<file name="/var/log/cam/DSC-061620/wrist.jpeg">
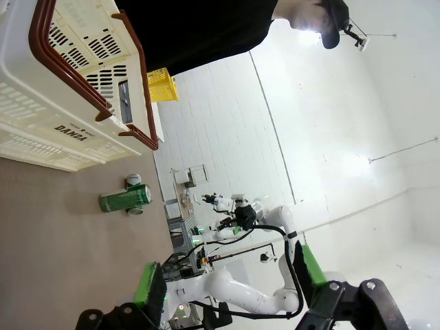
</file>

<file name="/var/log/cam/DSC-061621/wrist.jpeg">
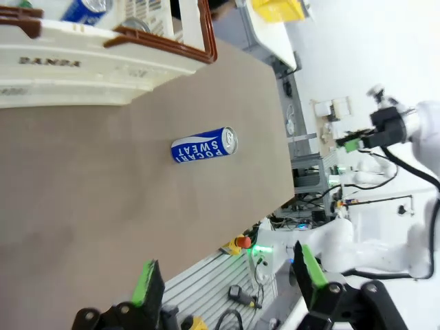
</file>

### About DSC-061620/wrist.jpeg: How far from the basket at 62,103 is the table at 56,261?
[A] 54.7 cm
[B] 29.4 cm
[B] 29.4 cm

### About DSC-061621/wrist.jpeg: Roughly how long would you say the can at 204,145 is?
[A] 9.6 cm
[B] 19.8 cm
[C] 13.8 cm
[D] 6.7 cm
[C] 13.8 cm

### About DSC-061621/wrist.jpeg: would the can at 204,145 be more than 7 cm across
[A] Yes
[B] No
[B] No

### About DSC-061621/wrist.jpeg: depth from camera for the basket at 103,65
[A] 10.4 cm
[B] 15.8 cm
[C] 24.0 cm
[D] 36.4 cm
[C] 24.0 cm

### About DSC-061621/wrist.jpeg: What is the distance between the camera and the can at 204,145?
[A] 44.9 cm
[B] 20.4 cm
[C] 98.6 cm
[A] 44.9 cm

